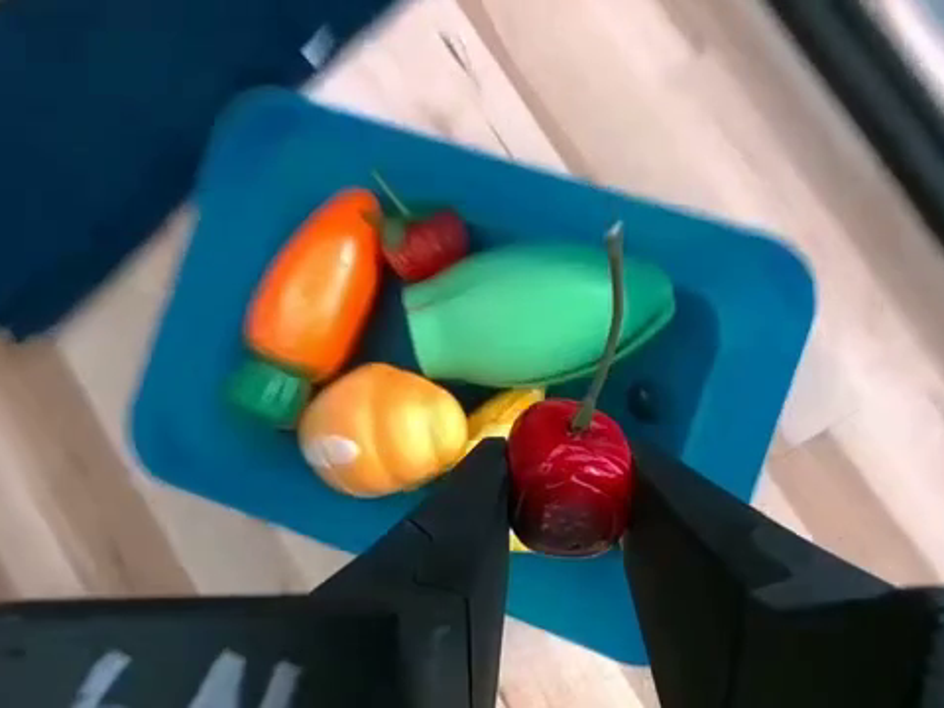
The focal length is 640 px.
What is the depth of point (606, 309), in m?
0.210
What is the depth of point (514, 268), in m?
0.211
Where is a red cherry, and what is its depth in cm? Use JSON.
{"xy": [569, 478], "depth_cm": 9.0}
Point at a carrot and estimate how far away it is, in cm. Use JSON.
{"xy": [319, 290], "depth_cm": 22.7}
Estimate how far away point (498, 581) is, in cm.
8.1
